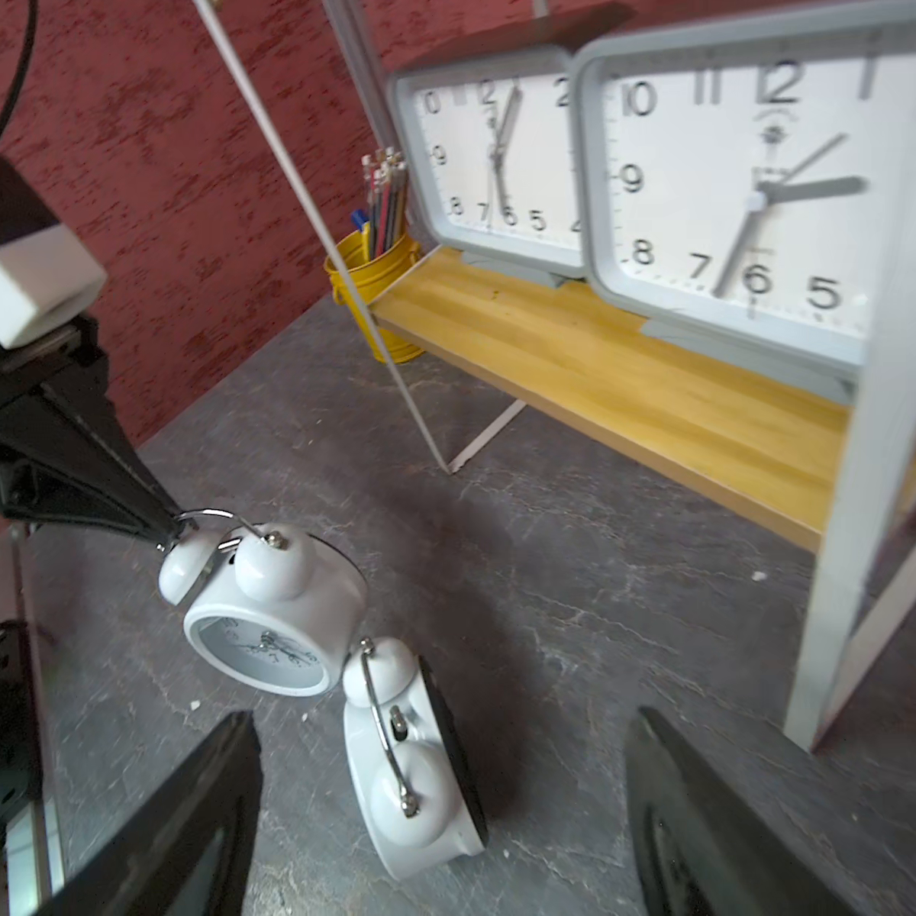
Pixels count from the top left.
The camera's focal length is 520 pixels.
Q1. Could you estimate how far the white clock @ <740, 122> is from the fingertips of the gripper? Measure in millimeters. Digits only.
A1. 191

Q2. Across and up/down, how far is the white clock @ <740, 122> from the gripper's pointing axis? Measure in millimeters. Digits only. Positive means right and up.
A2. (97, 102)

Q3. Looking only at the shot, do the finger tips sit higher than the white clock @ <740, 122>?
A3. no

